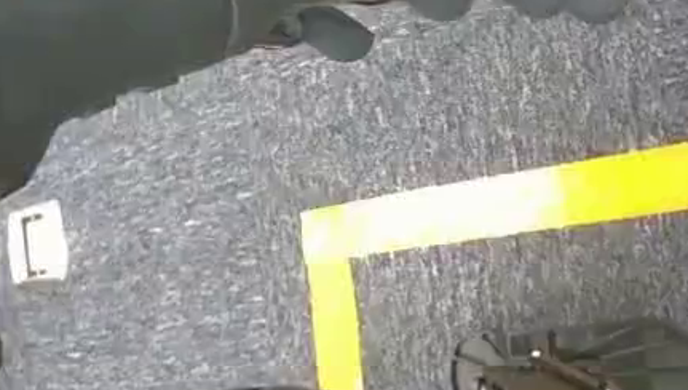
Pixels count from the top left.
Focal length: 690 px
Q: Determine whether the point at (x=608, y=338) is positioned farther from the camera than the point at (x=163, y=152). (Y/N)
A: N
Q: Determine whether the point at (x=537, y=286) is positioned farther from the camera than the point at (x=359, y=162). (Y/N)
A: N
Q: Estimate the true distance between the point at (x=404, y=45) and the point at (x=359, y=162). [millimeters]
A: about 132 millimetres
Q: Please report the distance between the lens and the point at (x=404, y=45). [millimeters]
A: about 719 millimetres
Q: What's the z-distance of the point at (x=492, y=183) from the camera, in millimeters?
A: about 654 millimetres
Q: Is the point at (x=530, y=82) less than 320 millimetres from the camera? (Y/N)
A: N
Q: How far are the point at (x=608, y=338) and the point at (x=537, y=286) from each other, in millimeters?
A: about 81 millimetres
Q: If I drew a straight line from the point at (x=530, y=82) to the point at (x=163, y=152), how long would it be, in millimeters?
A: about 505 millimetres
